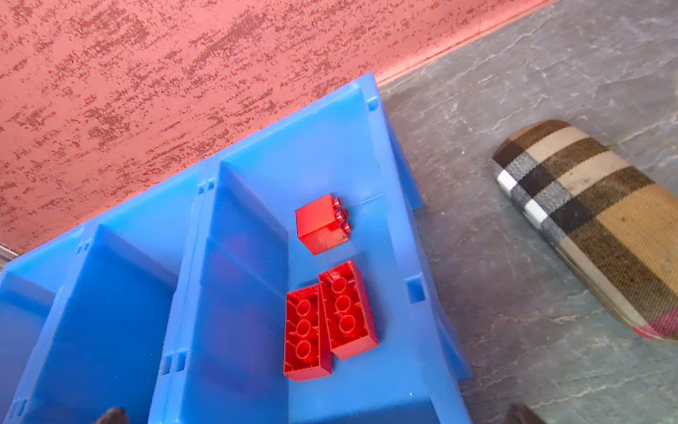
Of the pair the spot at column 124, row 0 and the spot at column 338, row 134, the one farther out is the spot at column 124, row 0.
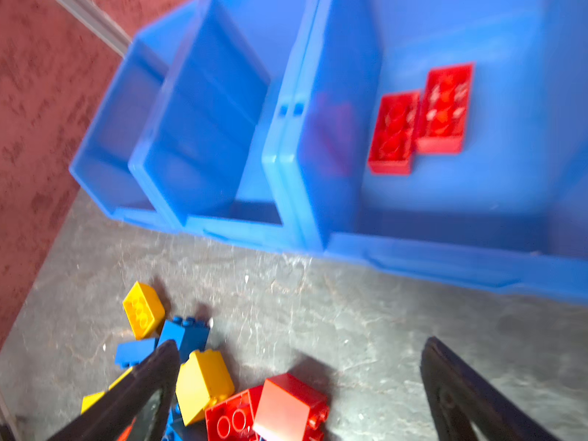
Of the pair the spot at column 283, row 423 and the spot at column 214, row 322, the one farther out is the spot at column 214, row 322.
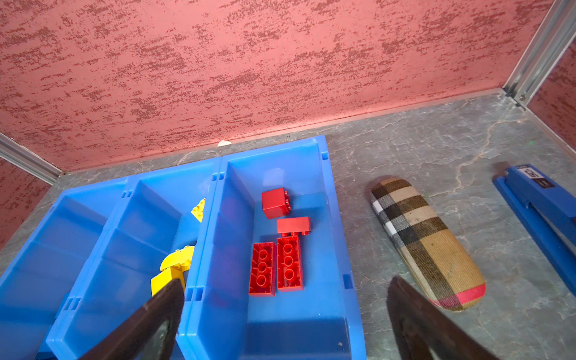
Of the pair the spot at column 513, row 68 and the spot at column 268, row 6, the one farther out is the spot at column 513, row 68.
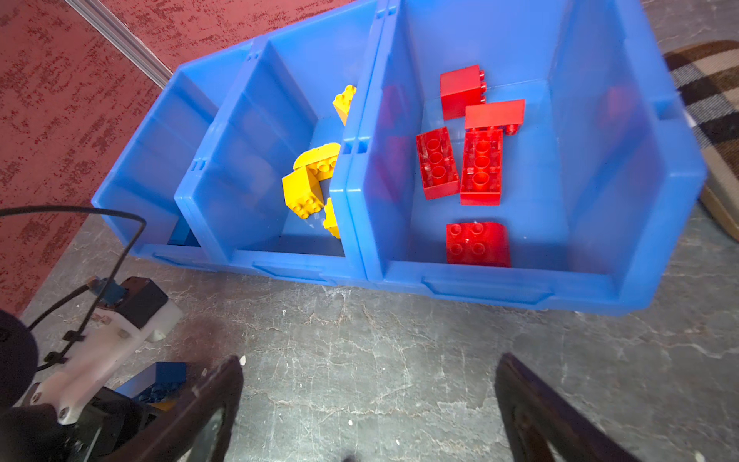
Of the pair the spot at column 77, row 44 and the spot at column 635, row 437, the one farther out is the spot at column 77, row 44.
